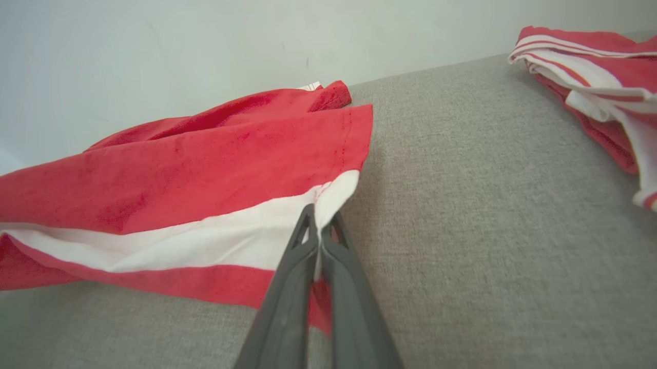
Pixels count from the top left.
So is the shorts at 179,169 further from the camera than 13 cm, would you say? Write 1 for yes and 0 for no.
1
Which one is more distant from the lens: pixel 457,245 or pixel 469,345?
It's pixel 457,245.
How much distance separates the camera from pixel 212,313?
About 13.2 cm from the camera.
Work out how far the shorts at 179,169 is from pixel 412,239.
About 15.5 cm apart.
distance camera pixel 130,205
16.6 cm.
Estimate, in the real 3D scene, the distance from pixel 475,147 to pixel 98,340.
About 25.8 cm, straight-line.
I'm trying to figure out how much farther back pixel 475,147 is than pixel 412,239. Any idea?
Pixel 475,147 is farther by 3.2 cm.
